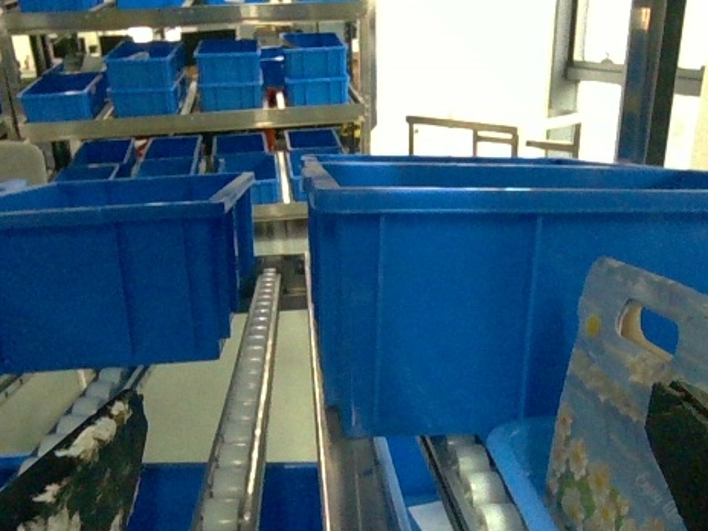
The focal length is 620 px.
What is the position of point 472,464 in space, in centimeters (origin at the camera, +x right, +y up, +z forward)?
(8.2, -13.9, 42.8)

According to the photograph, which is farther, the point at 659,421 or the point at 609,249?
the point at 609,249

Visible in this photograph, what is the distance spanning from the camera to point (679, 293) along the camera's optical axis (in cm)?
26.5

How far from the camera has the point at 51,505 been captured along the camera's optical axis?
0.071 m

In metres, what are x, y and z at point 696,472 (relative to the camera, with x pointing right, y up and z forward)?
(0.051, -0.031, 0.091)

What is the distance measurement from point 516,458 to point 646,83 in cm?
66.6

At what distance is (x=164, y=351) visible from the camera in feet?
2.133

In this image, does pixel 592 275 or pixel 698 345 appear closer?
pixel 698 345

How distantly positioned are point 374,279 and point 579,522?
0.178 meters

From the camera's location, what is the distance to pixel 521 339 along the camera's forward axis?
1.346 feet

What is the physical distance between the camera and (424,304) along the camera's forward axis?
39.9 cm

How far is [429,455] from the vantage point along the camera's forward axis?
47.4cm

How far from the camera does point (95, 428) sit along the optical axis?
8.5cm

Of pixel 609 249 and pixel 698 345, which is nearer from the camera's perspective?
pixel 698 345

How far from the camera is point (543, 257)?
396mm

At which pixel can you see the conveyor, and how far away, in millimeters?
(237, 455), 464 millimeters

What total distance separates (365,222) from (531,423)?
180 millimetres

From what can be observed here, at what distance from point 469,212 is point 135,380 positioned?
17.72 inches
